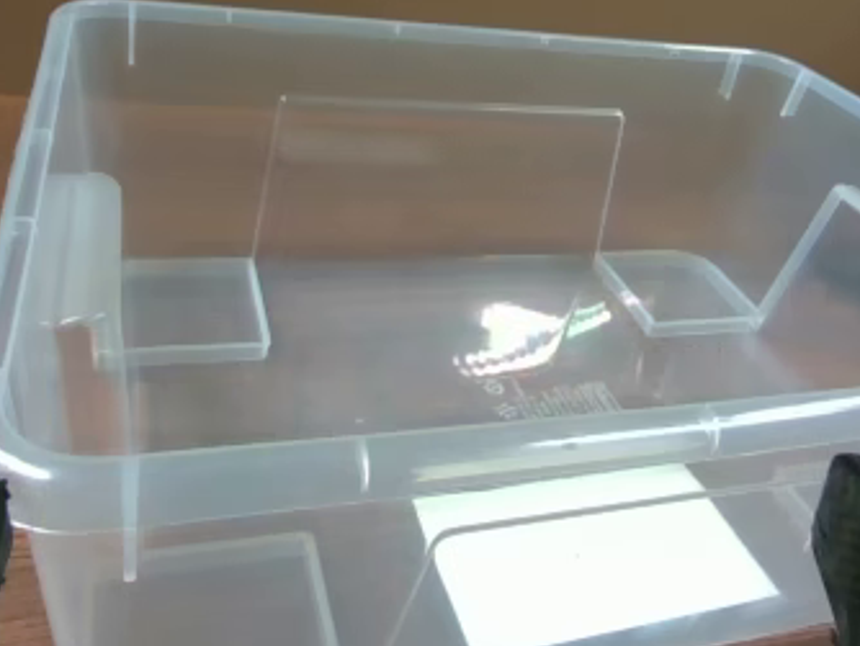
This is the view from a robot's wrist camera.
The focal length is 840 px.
the container at (464, 299) less than 19 cm from the end effector fingertips
True or false? False
